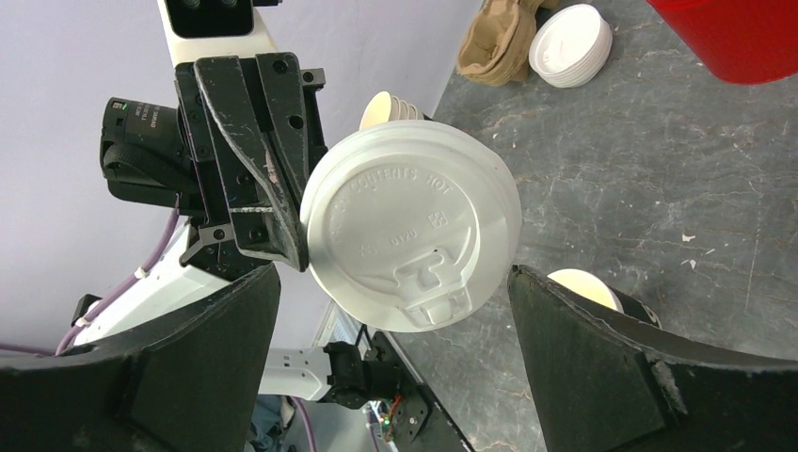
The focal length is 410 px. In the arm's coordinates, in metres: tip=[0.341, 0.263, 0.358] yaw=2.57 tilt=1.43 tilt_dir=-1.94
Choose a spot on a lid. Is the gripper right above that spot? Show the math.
Lid: at (411, 211)
Where the gripper would land: (432, 282)
Offset right in the picture: about 0.010 m, after correcting for the viewing angle (in raw pixels, the point is left of the landing spot)
Offset up in the picture: about 0.021 m
Picture right, in the arm's axes = (cos(yaw), sin(yaw)) = (cos(2.57), sin(2.57)) = (-0.841, 0.541)
Picture up, in the arm's axes = (-sin(yaw), cos(yaw)) = (-0.541, -0.841)
Move = offset right * picture right + offset up * picture up = 0.010 * (-0.841, 0.541) + 0.021 * (-0.541, -0.841) = (-0.020, -0.012) m
New position = tip + move = (0.341, 0.263) + (-0.020, -0.012) = (0.321, 0.251) m
Distance to move = sqrt((-0.020)^2 + (-0.012)^2) = 0.023 m
Lined up (within 0.02 m)? 0.023 >= 0.02, so no
